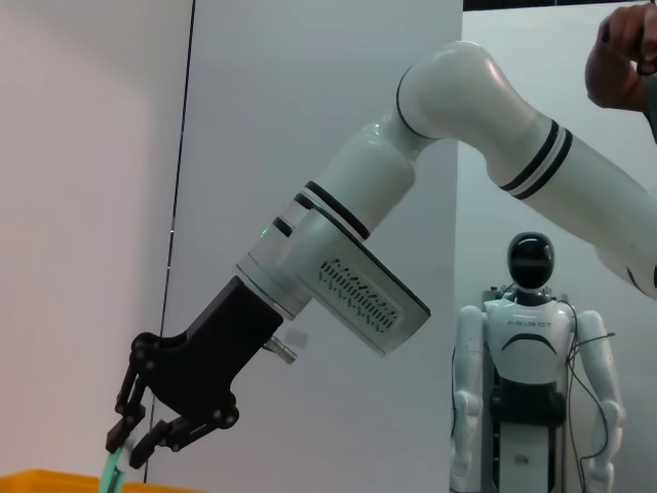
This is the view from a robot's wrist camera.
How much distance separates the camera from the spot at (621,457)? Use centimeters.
260.5 centimeters or so.
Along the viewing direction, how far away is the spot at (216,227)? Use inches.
About 36.2 inches.
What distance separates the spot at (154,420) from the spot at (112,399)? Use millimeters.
It comes to 94 millimeters.
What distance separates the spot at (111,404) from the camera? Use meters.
Depth: 0.800 meters.
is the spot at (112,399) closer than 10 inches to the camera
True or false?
false
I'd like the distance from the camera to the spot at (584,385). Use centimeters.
The spot at (584,385) sits about 229.6 centimeters away.
